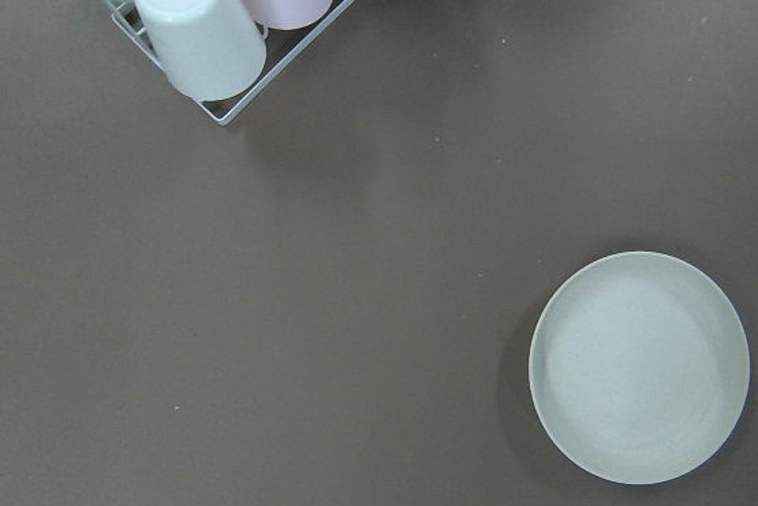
Q: What does the plate measure across?
A: around 18.8 centimetres
